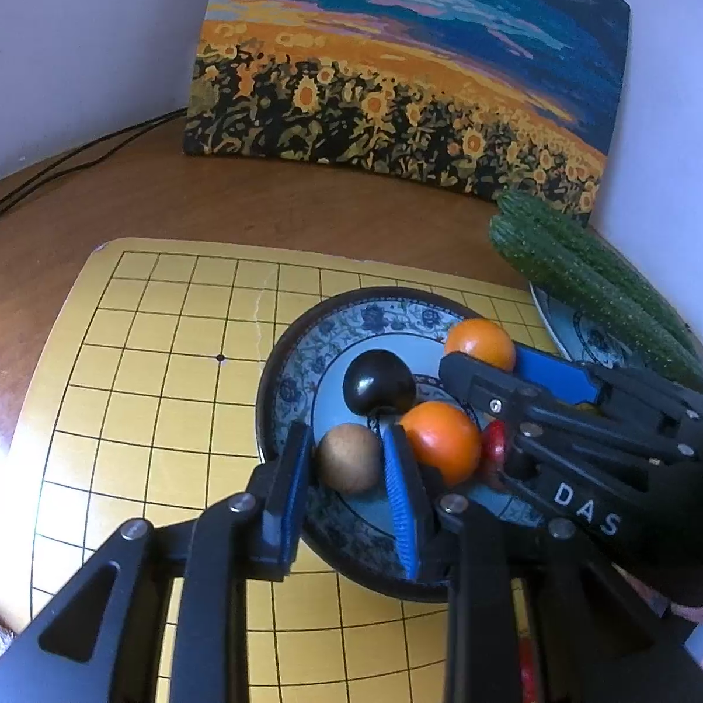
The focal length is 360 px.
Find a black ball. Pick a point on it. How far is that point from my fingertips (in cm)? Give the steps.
Where the fingertips would meet: pixel (345, 435), depth ≈ 13.1 cm
Black ball: pixel (378, 380), depth ≈ 13.3 cm
Ahead = object depth - fingertip depth = 13.3 - 13.1 = 0.2 cm
Right of the fingertips ≈ 1.2 cm
Down from the fingertips ≈ -2.1 cm
Straight-line distance = sqrt(ahead^2 + right^2 + down^2) = sqrt(0.2^2 + 1.2^2 + (-2.1)^2) = 2.4 cm
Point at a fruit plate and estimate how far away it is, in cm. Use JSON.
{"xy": [348, 530], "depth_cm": 11.4}
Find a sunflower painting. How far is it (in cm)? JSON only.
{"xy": [469, 69], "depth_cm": 25.8}
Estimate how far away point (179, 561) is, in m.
0.06
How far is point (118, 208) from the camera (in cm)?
20.3
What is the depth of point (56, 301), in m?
0.15
